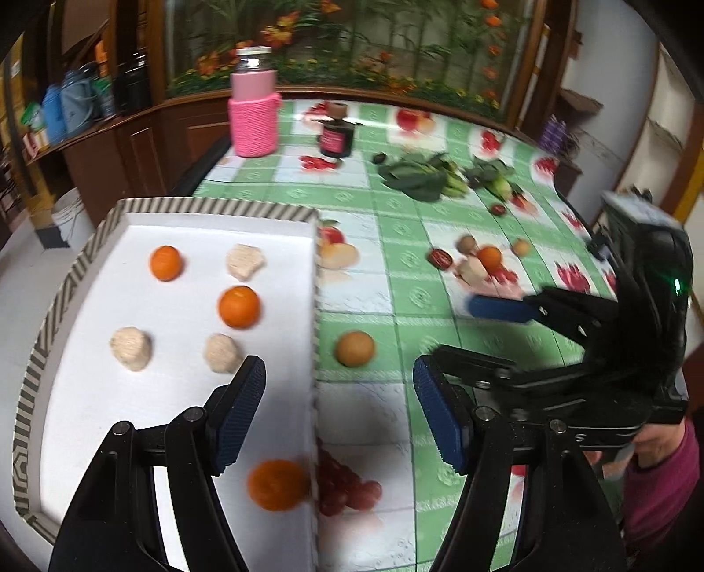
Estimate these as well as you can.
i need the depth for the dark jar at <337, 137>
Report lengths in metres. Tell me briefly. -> Relative to the camera, the dark jar at <337, 137> sits at a depth of 0.381 m.
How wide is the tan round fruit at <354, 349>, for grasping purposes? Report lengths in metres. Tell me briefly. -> For the tan round fruit at <354, 349>, the width is 0.028 m.
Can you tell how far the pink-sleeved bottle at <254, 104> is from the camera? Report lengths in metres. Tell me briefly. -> The camera sees the pink-sleeved bottle at <254, 104> at a depth of 0.315 m.
